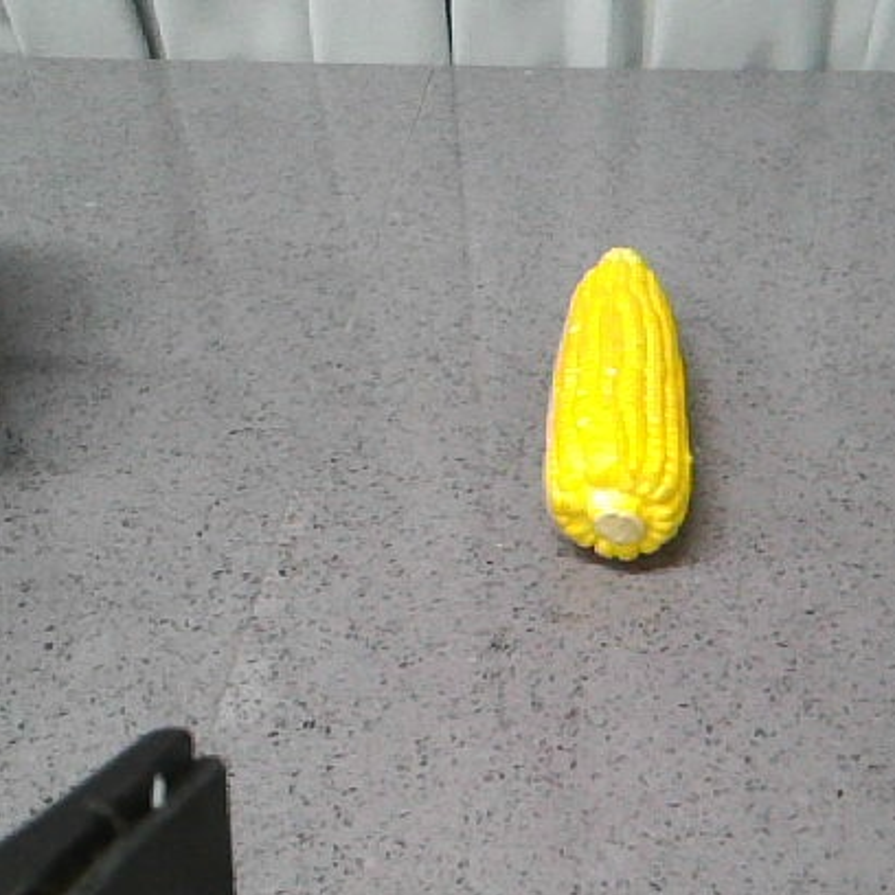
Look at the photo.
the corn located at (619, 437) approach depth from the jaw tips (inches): 10
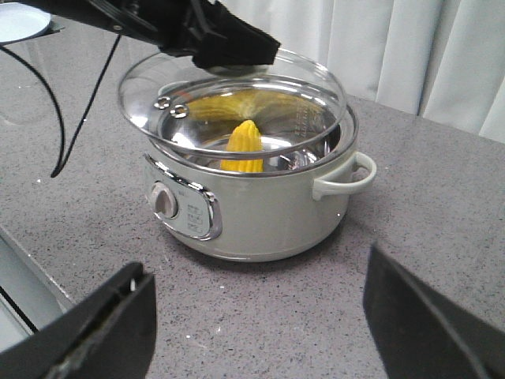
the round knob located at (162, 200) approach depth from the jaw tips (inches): 10
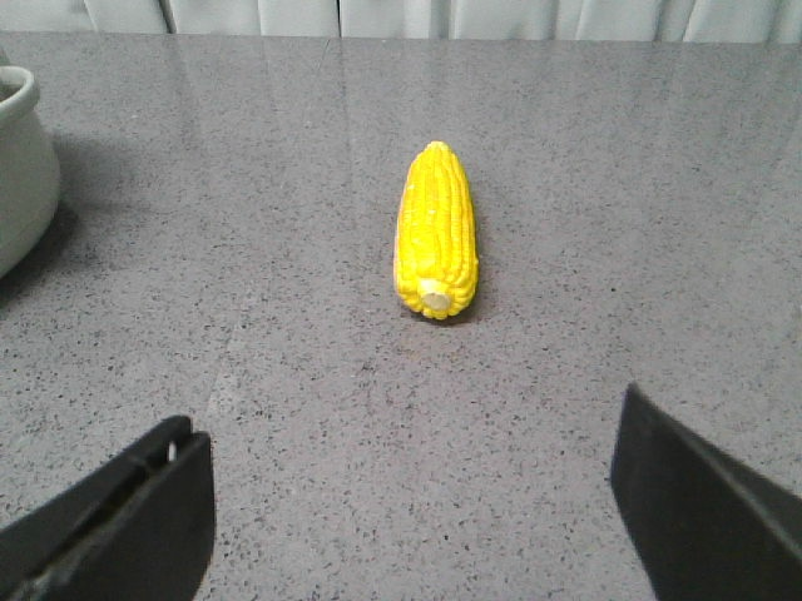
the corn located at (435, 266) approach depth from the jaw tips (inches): 9
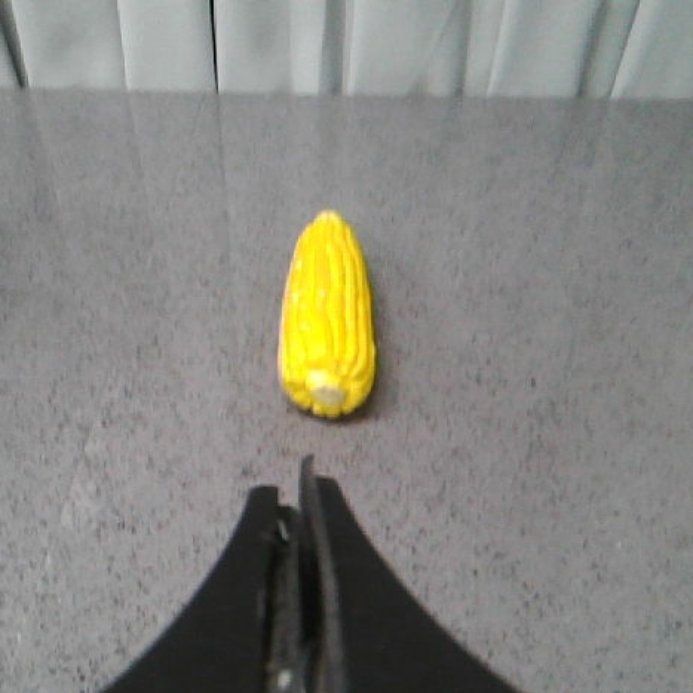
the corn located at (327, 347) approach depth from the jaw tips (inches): 10
